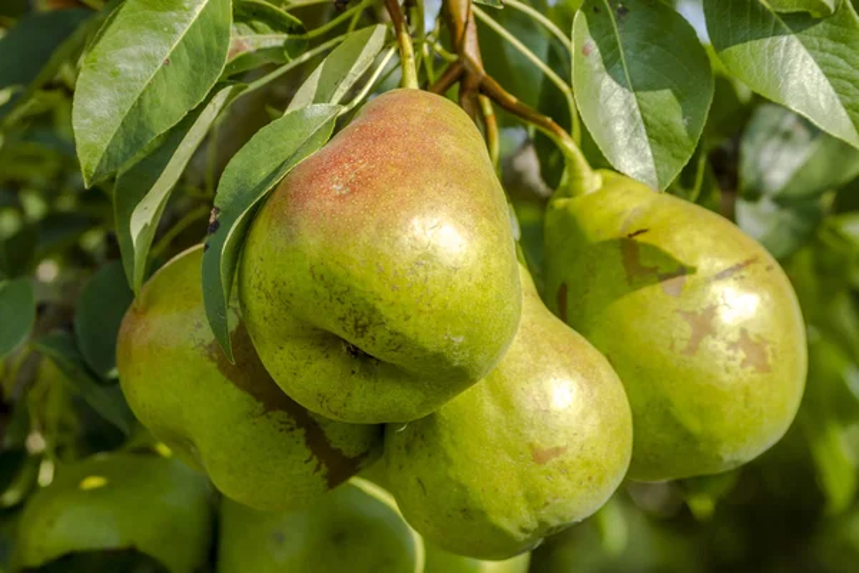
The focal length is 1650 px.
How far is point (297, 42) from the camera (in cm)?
50.6
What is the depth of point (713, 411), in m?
0.48
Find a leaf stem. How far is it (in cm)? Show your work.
Pixel: (370, 80)
Edge pixels: (341, 115), (395, 47)
Apparent span = sqrt((395 - 341)^2 + (115 - 47)^2) = 87 px
Actual span: about 2.4 cm
Depth = focal length * actual span / apparent span = 1650 * 2.4 / 87 = 45.5 cm
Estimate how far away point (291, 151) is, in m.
0.43
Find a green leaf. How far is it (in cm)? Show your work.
Pixel: (249, 192)
Edge pixels: (206, 315), (298, 109)
Apparent span = sqrt((298 - 206)^2 + (315 - 109)^2) = 226 px
Actual span: about 5.8 cm
Depth = focal length * actual span / apparent span = 1650 * 5.8 / 226 = 42.3 cm
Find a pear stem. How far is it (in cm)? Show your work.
Pixel: (546, 126)
Edge pixels: (468, 60), (596, 186)
Apparent span = sqrt((596 - 468)^2 + (186 - 60)^2) = 180 px
Actual span: about 5.7 cm
Depth = focal length * actual span / apparent span = 1650 * 5.7 / 180 = 52.2 cm
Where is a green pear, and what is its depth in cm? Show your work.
Pixel: (385, 265)
Edge pixels: (337, 417), (437, 96)
Apparent span = sqrt((437 - 337)^2 + (417 - 96)^2) = 336 px
Actual span: about 8.3 cm
Depth = focal length * actual span / apparent span = 1650 * 8.3 / 336 = 40.8 cm
